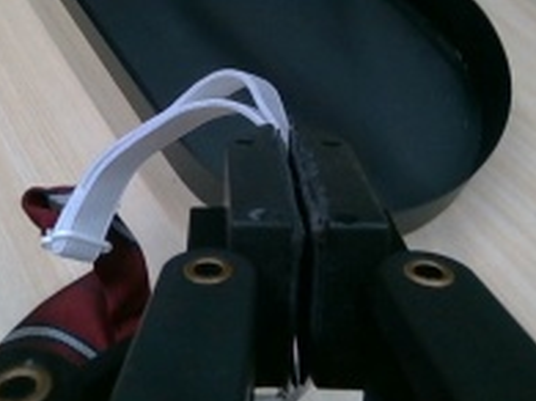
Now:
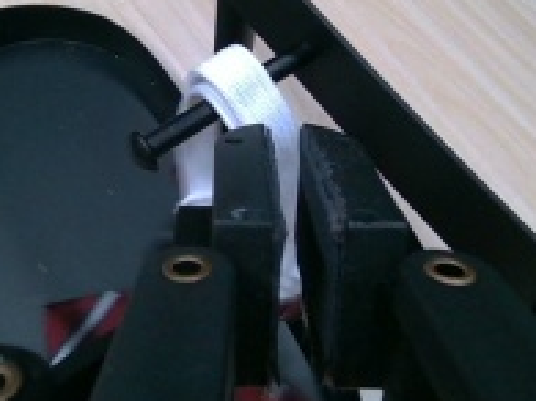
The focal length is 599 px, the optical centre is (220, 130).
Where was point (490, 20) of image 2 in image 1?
out of view
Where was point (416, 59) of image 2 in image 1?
out of view
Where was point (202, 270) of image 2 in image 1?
on the gripper
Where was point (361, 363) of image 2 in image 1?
on the gripper
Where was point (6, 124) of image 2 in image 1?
out of view
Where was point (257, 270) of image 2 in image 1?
on the gripper
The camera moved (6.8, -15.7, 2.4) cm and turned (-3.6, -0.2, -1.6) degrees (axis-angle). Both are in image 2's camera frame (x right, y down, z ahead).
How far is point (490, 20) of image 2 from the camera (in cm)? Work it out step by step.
In image 1: out of view, so can't triangulate
Depth ≈ 37.6 cm
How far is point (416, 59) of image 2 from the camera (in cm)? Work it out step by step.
In image 1: out of view, so can't triangulate
Depth ≈ 35.6 cm
